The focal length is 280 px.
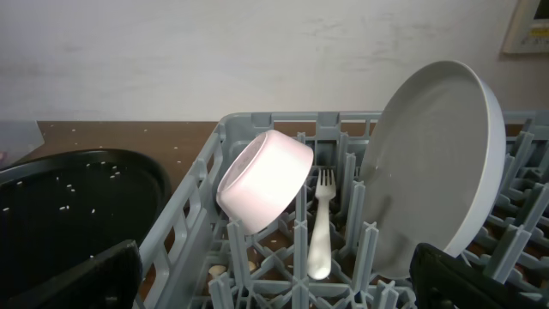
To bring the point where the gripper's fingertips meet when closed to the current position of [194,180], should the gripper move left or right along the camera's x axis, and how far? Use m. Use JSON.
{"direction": "left", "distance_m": 0.074}

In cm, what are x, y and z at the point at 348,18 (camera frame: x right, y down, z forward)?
(14.4, -25.4, 51.9)

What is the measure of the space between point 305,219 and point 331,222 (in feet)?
0.10

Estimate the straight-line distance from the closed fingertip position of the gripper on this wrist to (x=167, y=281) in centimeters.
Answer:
15.3

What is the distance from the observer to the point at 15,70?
0.65 metres

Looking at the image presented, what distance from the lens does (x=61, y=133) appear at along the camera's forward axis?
2.091 ft

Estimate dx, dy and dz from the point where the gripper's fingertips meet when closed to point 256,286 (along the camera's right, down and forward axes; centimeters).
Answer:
(-1.5, 8.7, 16.0)

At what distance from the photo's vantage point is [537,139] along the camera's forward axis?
0.38 metres

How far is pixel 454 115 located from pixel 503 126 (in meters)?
0.06

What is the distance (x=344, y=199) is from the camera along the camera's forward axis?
1.106 feet

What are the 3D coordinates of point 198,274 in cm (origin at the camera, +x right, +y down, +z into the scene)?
(-7.0, 11.5, 26.5)

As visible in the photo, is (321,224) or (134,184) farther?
(134,184)

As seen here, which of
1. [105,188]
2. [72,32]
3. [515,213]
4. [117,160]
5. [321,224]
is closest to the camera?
[321,224]

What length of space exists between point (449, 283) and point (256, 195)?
0.19m

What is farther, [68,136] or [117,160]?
[68,136]

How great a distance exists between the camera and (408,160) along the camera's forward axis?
0.28 metres

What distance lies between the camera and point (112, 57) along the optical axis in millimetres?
609

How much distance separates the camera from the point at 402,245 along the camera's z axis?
0.24 metres

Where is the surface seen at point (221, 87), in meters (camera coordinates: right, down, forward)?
(-0.111, -0.146, 0.615)

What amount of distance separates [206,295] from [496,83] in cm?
63.9

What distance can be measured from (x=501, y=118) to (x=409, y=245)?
0.400ft

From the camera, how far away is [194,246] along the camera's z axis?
25.9cm

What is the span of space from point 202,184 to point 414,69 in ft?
1.58

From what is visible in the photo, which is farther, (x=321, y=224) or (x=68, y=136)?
(x=68, y=136)

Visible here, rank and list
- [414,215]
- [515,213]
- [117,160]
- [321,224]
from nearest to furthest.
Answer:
[414,215] < [321,224] < [515,213] < [117,160]

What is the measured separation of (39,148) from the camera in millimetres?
573

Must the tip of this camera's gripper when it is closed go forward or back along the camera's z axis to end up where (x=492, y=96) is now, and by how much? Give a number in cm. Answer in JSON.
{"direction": "forward", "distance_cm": 7.8}
